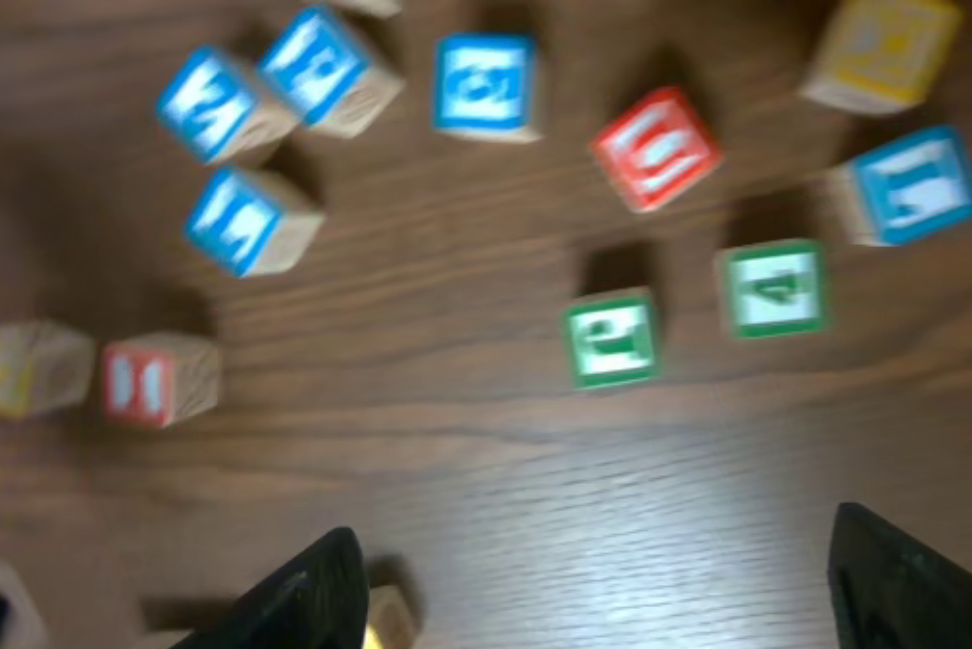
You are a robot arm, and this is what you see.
Pulling the block at <876, 68> to centre it in the picture: is the leading edge its right or left side?
(A) left (B) right
-> A
A gripper sweeps horizontally across the image from the right edge to the left edge. Which does it pass first, the wooden cube at <33, 357> or the block at <876, 68>?
(A) the wooden cube (B) the block
-> B
For a loop over y counting up from 0 in top-left-origin pixel coordinates, which is reached first, the block at <876, 68> or the wooden cube at <33, 357>?
(A) the wooden cube (B) the block
-> B
